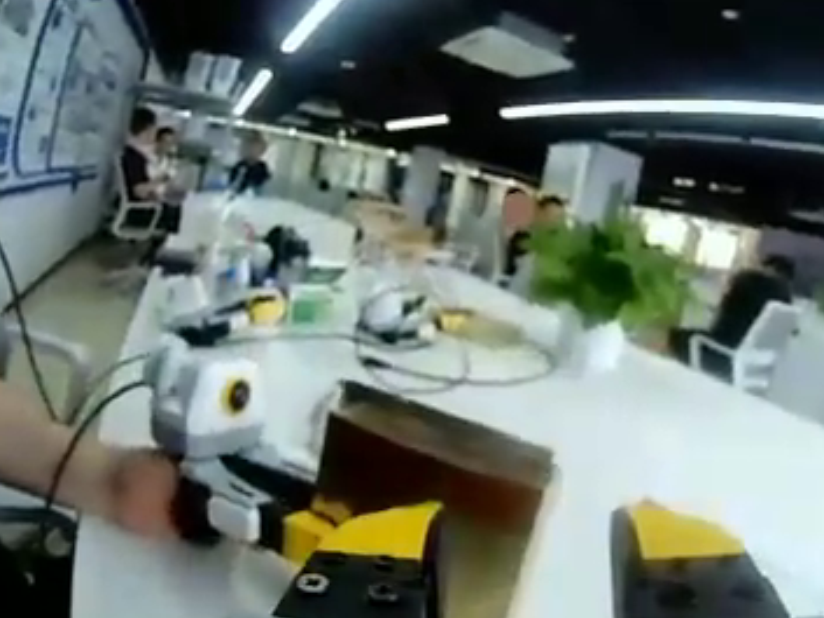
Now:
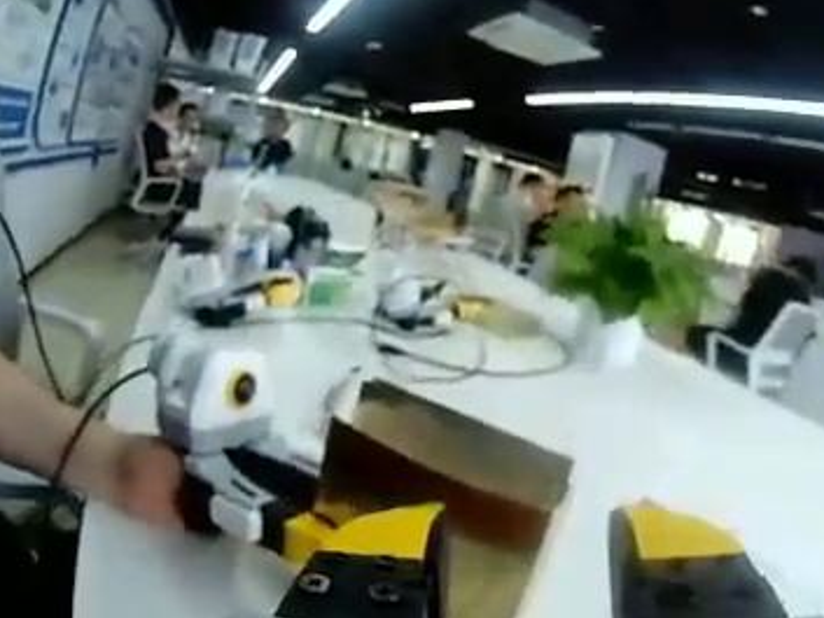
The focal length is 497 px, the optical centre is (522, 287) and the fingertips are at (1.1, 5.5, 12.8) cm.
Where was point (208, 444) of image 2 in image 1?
[204, 449]
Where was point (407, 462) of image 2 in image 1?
[408, 455]
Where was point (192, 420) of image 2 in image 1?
[188, 426]
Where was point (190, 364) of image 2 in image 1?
[185, 373]
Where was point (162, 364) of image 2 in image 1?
[158, 374]
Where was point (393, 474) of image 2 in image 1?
[392, 472]
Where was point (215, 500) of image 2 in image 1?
[213, 501]
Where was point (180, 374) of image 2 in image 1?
[177, 381]
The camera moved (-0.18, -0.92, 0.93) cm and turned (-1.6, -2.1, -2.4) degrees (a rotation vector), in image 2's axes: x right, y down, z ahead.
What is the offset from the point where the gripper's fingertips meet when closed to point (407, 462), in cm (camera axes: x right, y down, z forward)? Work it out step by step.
Match in image 1: (408, 455)
Lens distortion: small
Without the rotation = (408, 455) rotated by (1.6, 2.1, 2.4) degrees = (421, 434)
Shift in y = 434 - 462 = -28 px
Pixels from centre = 434 - 287 = 147 px
Depth = (focal length * move down - pixels from centre * move ahead) / shift = (497 * (-0.92) - 147 * 0.93) / (-28) = (-457.24 - 136.71) / (-28) = -593.95 / (-28) = 21.2 cm
Right of the camera: about -5.2 cm
Down from the camera: about 8.0 cm
Offset = (right, down, depth) - fingertips = (-5.2, 8.0, 21.2) - (1.1, 5.5, 12.8) = (-6.3, 2.5, 8.4) cm
Between the fingers? no
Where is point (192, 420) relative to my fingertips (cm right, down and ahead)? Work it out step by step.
Match in image 1: (188, 426)
Lens distortion: significant, but it mostly cancels in the depth
Without the rotation = (188, 426) rotated by (1.6, 2.1, 2.4) degrees = (211, 395)
Shift in y = 395 - 420 = -25 px
Pixels from centre = 395 - 287 = 108 px
Depth = (focal length * move down - pixels from centre * move ahead) / shift = (497 * (-0.92) - 108 * 0.93) / (-25) = (-457.24 - 100.44) / (-25) = -557.68 / (-25) = 22.3 cm
Right of the camera: about -18.3 cm
Down from the camera: about 7.4 cm
Offset = (right, down, depth) - fingertips = (-18.3, 7.4, 22.3) - (1.1, 5.5, 12.8) = (-19.4, 1.9, 9.5) cm
Between the fingers? no
